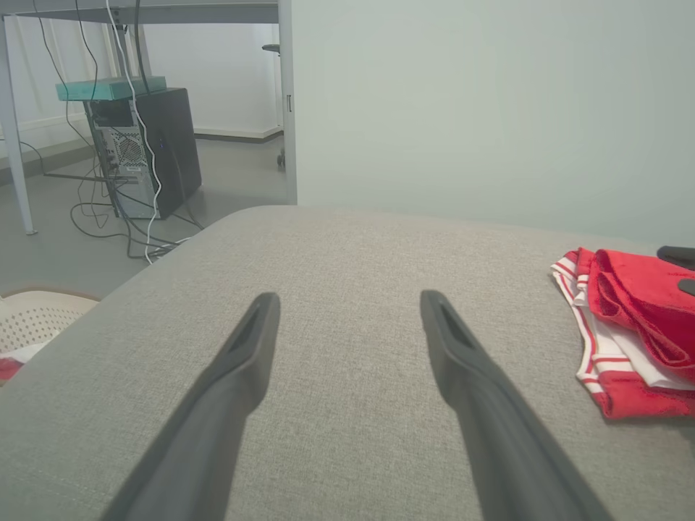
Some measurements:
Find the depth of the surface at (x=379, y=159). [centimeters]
Looks like 84.2 cm.
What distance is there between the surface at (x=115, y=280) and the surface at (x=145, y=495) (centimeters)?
It comes to 135.7 cm.
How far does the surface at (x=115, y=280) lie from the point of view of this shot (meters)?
About 1.183 m from the camera.
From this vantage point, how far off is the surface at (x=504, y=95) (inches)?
About 28.5 in from the camera.
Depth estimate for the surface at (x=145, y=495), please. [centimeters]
Depth: 4.9 cm.
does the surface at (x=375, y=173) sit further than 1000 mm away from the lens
No.
